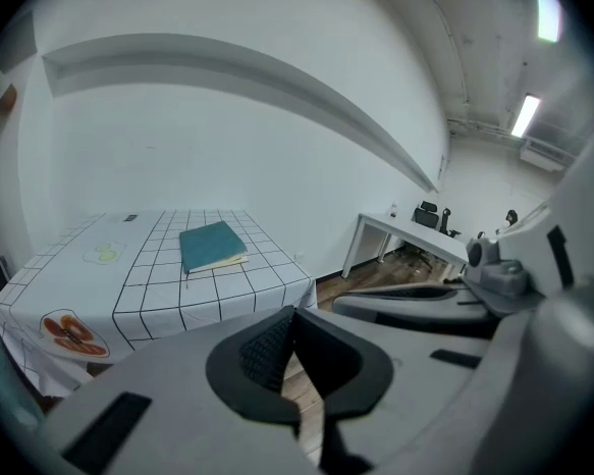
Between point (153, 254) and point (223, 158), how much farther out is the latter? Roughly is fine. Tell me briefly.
34 cm farther.

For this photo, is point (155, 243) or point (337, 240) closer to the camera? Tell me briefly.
Point (155, 243), it seems.

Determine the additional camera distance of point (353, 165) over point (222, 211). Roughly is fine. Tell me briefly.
By about 41 cm.

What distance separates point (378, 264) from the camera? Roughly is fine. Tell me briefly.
208 cm, roughly.

